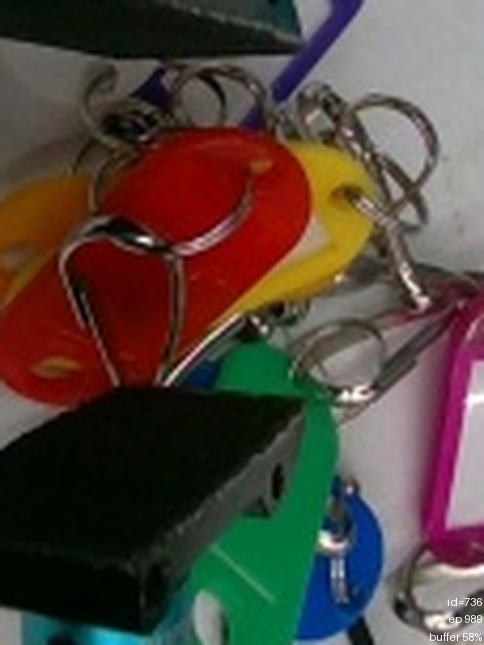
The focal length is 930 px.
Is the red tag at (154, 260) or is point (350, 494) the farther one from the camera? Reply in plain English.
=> Ranking the red tag at (154, 260) and point (350, 494) by depth, the farther comes out as point (350, 494).
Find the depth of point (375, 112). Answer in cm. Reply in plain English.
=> From the viewpoint of this photo, point (375, 112) is 14.0 centimeters away.
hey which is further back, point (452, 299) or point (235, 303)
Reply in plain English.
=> Ranking point (452, 299) and point (235, 303) by depth, the farther comes out as point (452, 299).
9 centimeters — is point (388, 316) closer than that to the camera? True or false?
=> false
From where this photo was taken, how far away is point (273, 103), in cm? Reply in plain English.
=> From the viewpoint of this photo, point (273, 103) is 12.6 centimeters away.
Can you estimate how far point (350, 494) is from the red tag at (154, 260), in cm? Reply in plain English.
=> Straight-line distance, the red tag at (154, 260) to point (350, 494): 5.6 centimeters.
